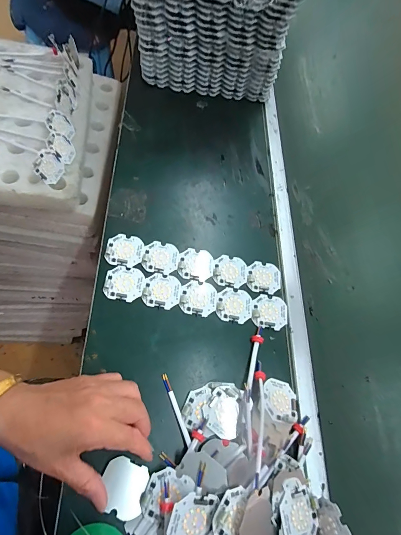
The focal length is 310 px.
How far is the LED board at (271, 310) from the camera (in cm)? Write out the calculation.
Edges: (275, 296), (275, 331)
Actual size: about 4.6 cm
Apparent size = 331 - 296 = 35 px
Distance from the camera = focal length * actual size / apparent size = 310 * 4.6 / 35 = 40.7 cm
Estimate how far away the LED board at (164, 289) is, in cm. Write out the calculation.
Edges: (143, 289), (180, 296)
Actual size: about 4.8 cm
Apparent size = sqrt((180 - 143)^2 + (296 - 289)^2) = 38 px
Distance from the camera = focal length * actual size / apparent size = 310 * 4.8 / 38 = 39.2 cm
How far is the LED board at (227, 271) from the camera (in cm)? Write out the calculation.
Edges: (213, 271), (247, 271)
Actual size: about 4.6 cm
Apparent size = 247 - 213 = 34 px
Distance from the camera = focal length * actual size / apparent size = 310 * 4.6 / 34 = 41.9 cm
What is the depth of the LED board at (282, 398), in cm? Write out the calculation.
Edges: (278, 379), (281, 422)
Actual size: about 4.9 cm
Apparent size = sqrt((281 - 278)^2 + (422 - 379)^2) = 43 px
Distance from the camera = focal length * actual size / apparent size = 310 * 4.9 / 43 = 35.3 cm
